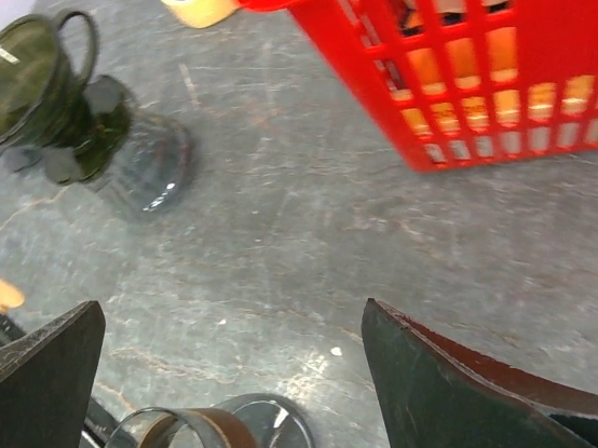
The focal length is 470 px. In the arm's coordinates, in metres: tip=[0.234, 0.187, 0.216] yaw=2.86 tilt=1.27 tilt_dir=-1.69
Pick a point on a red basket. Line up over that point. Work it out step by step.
Red basket: at (578, 66)
Spot straight below the gripper: (373, 369)
Error right in the picture ≈ 0.127 m
Error up in the picture ≈ 0.108 m
Picture right, in the arm's axes = (cos(yaw), sin(yaw)) = (cos(2.86), sin(2.86)) = (-0.961, 0.278)
Picture up, in the arm's axes = (-sin(yaw), cos(yaw)) = (-0.278, -0.961)
Move = error right × picture right + error up × picture up = 0.127 × (-0.961, 0.278) + 0.108 × (-0.278, -0.961) = (-0.152, -0.068) m
Target = tip + move = (0.234, 0.187) + (-0.152, -0.068) = (0.082, 0.119) m
Length of the move = √((-0.152)² + (-0.068)²) = 0.167 m
Lined up before the move (within 0.02 m)? 0.167 ≥ 0.02, so no
